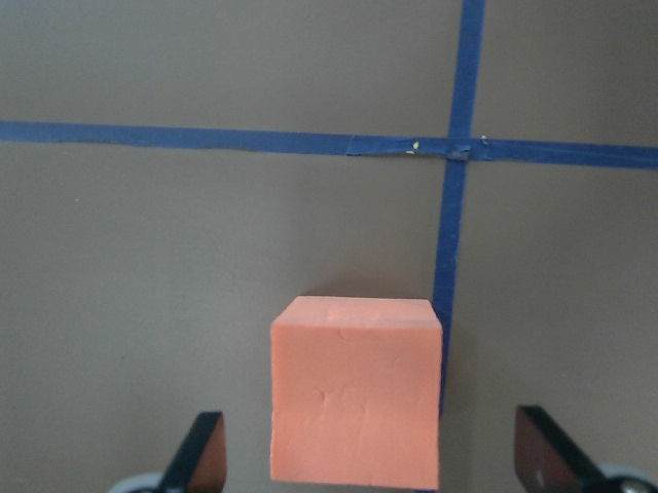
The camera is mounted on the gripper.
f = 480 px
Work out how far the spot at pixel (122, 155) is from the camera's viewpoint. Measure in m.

Around 0.234 m.

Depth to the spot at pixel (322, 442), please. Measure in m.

Around 0.172 m.

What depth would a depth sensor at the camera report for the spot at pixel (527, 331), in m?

Around 0.221 m.

